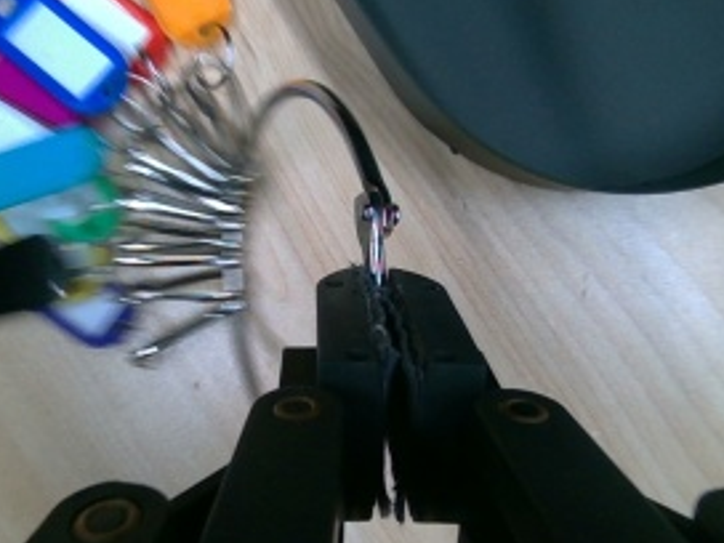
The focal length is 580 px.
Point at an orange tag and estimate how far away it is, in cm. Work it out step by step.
Location: (198, 25)
Edge pixels: (153, 13), (230, 13)
Size in pixels = 230 - 153 = 77 px
True size ≈ 2.2 cm
Depth = focal length × true size / size in pixels = 580 × 2.2 / 77 = 16.6 cm
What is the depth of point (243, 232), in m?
0.181
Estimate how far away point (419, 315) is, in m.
0.091
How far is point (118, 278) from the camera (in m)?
0.184
